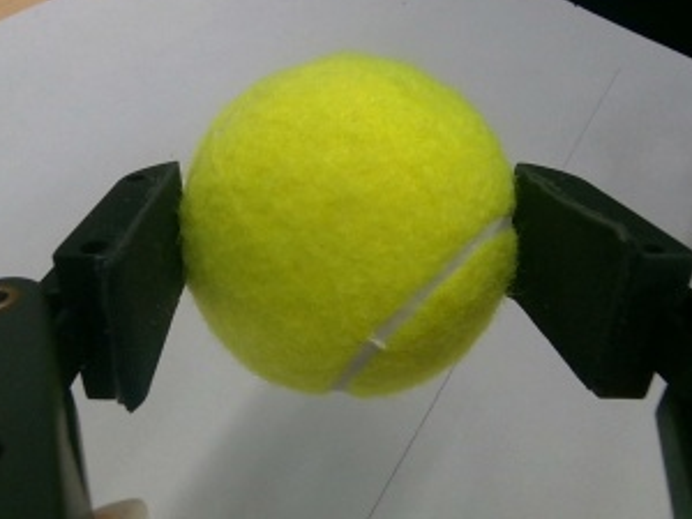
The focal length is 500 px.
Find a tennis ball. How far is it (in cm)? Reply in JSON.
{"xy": [349, 241], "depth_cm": 8.7}
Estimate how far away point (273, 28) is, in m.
0.313
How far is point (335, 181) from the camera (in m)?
0.086
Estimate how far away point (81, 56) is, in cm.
26.6
